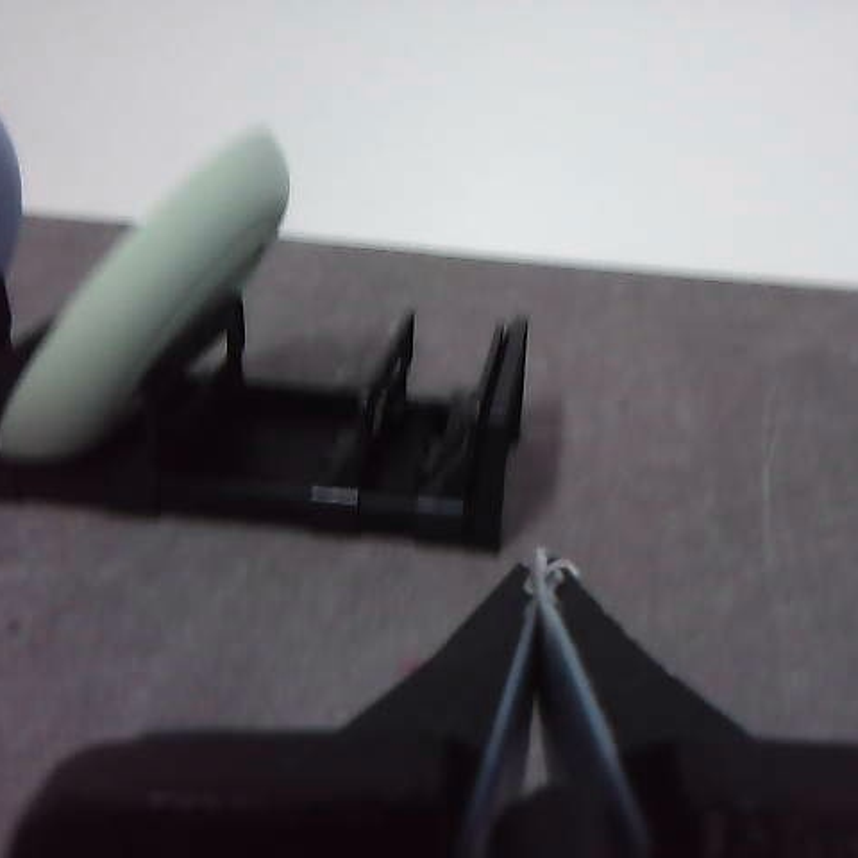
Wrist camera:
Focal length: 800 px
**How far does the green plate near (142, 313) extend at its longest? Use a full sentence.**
Along its longest axis, the green plate near (142, 313) measures 18.2 cm.

